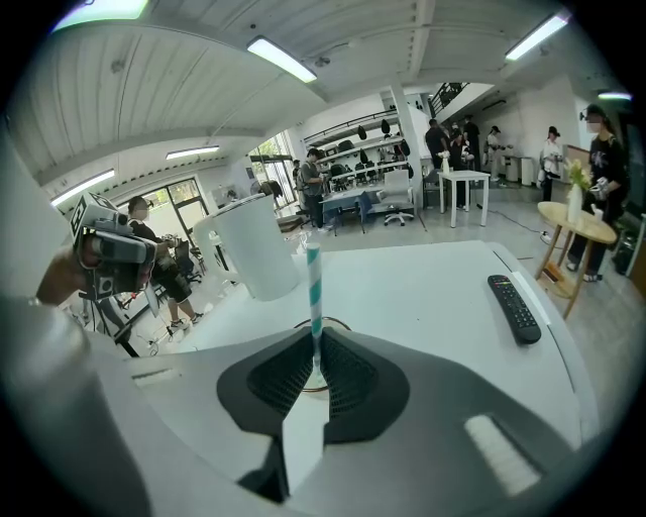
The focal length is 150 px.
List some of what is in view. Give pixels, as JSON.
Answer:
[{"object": "teal-and-white striped straw", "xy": [314, 287]}]

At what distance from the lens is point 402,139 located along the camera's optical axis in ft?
6.876

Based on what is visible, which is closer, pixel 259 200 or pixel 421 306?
pixel 421 306

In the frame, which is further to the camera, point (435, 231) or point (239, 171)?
point (239, 171)

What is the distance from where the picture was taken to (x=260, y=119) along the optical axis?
2747 mm

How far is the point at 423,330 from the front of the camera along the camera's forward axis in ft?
0.637

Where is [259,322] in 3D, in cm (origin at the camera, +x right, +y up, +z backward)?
(-13.4, -14.9, -30.8)

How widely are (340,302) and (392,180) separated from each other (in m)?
2.819

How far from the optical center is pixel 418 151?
7.687 ft

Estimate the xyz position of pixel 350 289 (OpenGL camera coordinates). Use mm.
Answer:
(67, -75, -330)

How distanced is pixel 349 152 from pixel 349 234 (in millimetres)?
1563

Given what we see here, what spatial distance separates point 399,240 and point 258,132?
427.8 cm

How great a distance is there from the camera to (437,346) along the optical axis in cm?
16.4

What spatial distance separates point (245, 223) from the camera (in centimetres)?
28.9

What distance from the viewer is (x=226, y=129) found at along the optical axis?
8.199ft

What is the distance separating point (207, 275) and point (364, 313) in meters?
4.030

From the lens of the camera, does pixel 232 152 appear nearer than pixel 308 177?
No

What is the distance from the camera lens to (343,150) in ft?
8.701
